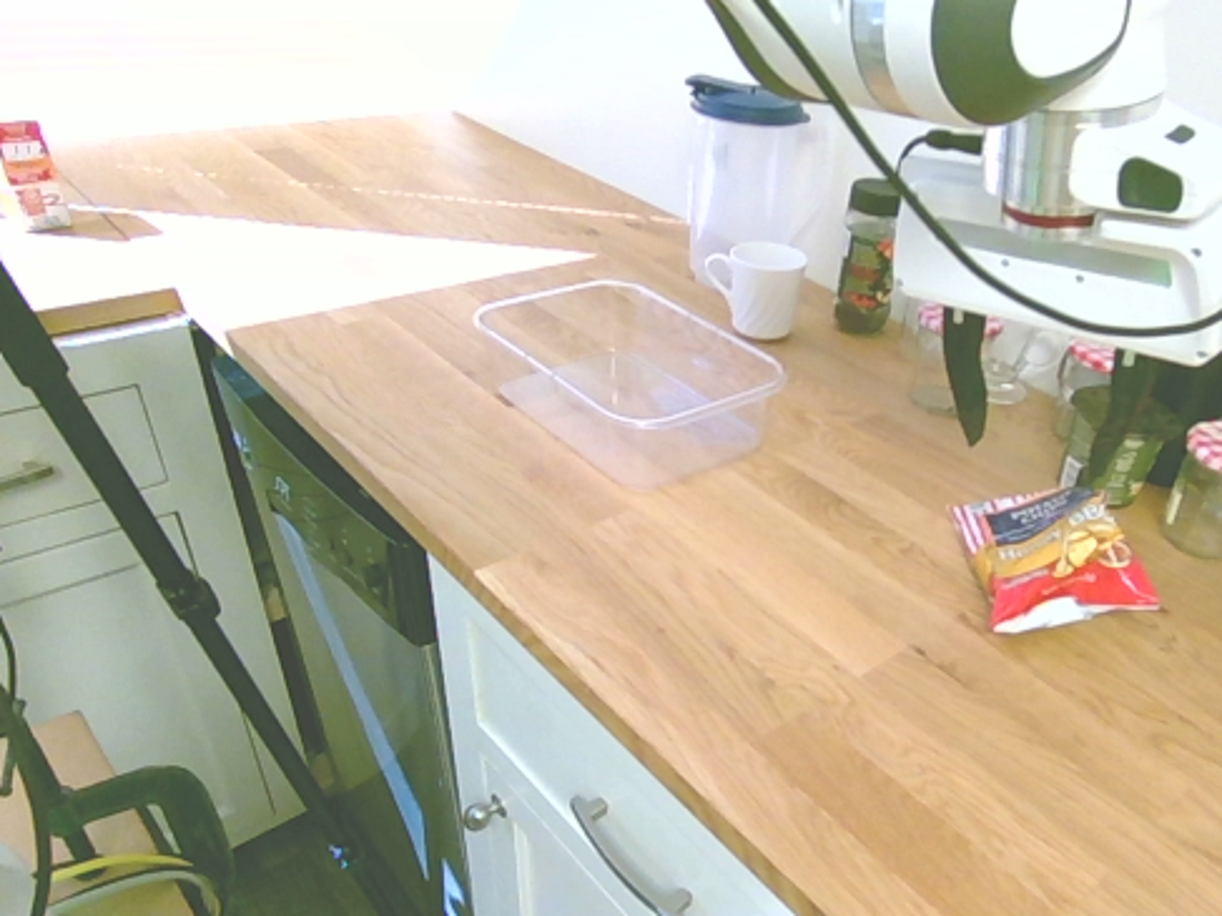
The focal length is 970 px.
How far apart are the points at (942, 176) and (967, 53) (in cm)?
16.8
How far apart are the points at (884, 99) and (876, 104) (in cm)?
1.1
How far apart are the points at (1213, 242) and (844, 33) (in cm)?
20.0
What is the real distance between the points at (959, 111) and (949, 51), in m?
0.03
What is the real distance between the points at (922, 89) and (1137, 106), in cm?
12.7
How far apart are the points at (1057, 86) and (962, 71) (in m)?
0.05
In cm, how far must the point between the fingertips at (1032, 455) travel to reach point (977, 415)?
4.4
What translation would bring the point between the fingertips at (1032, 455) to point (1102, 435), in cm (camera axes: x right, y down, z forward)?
2.6, -0.5, -5.5
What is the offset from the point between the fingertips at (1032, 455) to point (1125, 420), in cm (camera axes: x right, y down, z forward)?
3.9, -1.4, -5.5
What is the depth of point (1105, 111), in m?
0.46
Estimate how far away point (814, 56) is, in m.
0.44
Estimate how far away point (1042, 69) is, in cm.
39.6
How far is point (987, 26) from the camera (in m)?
0.38
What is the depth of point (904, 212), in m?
0.57
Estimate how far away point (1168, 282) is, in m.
0.49
